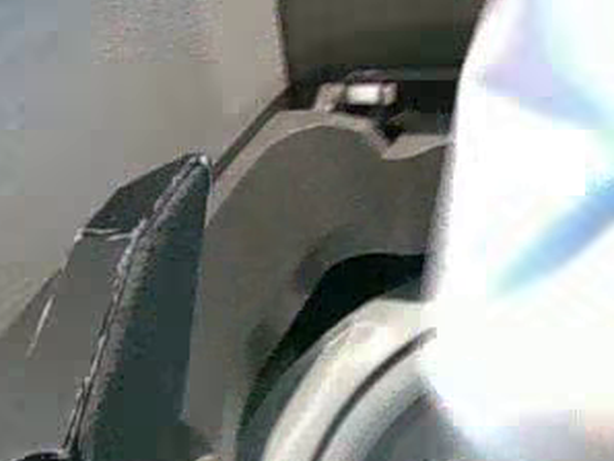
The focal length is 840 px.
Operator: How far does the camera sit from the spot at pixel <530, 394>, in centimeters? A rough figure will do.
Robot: 12 cm
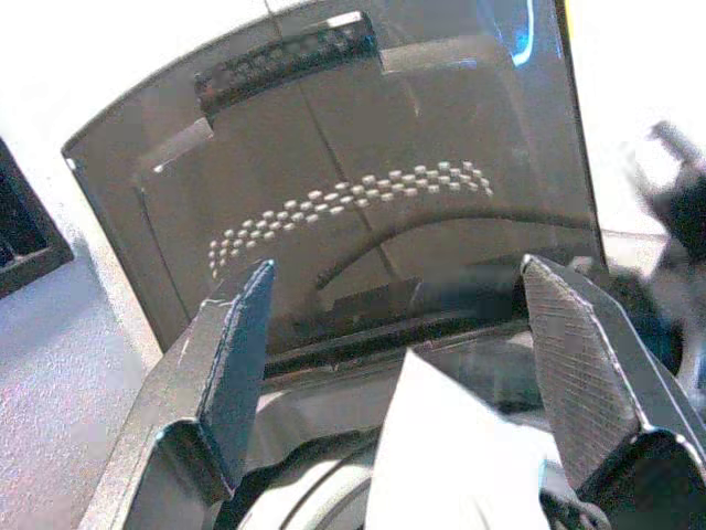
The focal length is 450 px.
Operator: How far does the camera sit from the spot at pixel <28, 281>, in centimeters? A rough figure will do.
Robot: 51 cm
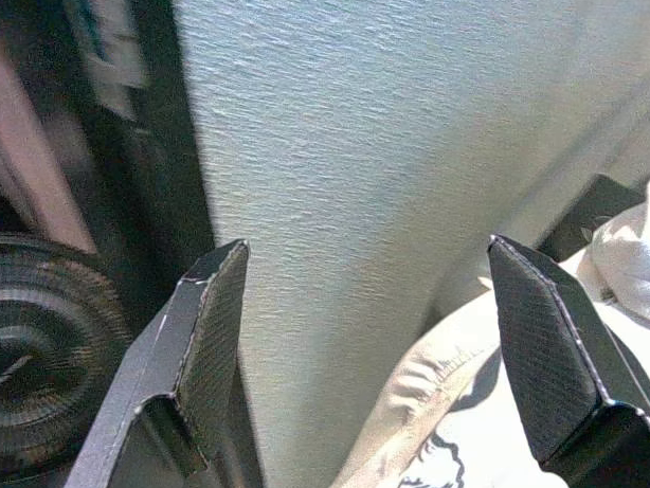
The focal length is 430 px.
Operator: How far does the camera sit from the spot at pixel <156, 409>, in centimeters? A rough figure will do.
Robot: 7 cm
